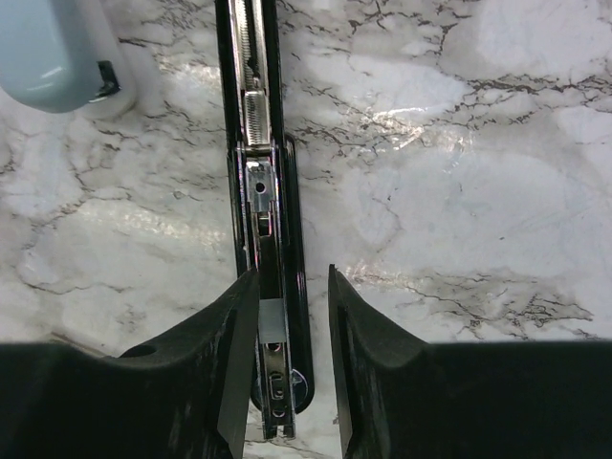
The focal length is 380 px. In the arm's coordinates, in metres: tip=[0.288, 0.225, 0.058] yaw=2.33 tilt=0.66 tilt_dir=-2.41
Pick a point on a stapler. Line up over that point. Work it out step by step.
Stapler: pixel (48, 49)
Spot straight below the gripper: (293, 265)
Offset right in the image ≈ -0.076 m
Offset up in the image ≈ 0.084 m
Image right, in the arm's axes = (cos(yaw), sin(yaw)) = (cos(2.33), sin(2.33)) = (-0.688, 0.725)
Image up, in the arm's axes = (-sin(yaw), cos(yaw)) = (-0.725, -0.688)
Move = offset right × image right + offset up × image up = -0.076 × (-0.688, 0.725) + 0.084 × (-0.725, -0.688) = (-0.009, -0.113) m
Target = tip + move = (0.288, 0.225) + (-0.009, -0.113) = (0.279, 0.112) m
Length of the move = √((-0.009)² + (-0.113)²) = 0.113 m
Lined up to begin with (within 0.02 m)? 0.113 ≥ 0.02, so no
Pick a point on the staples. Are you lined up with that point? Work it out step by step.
Staples: pixel (273, 320)
Spot straight below the gripper: (293, 265)
Offset right in the image ≈ -0.009 m
Offset up in the image ≈ -0.023 m
Image right, in the arm's axes = (cos(yaw), sin(yaw)) = (cos(2.33), sin(2.33)) = (-0.688, 0.725)
Image up, in the arm's axes = (-sin(yaw), cos(yaw)) = (-0.725, -0.688)
Move = offset right × image right + offset up × image up = -0.009 × (-0.688, 0.725) + (-0.023) × (-0.725, -0.688) = (0.023, 0.009) m
Target = tip + move = (0.288, 0.225) + (0.023, 0.009) = (0.311, 0.234) m
Length of the move = √(0.023² + 0.009²) = 0.025 m
Lined up (within 0.02 m)? 0.025 ≥ 0.02, so no
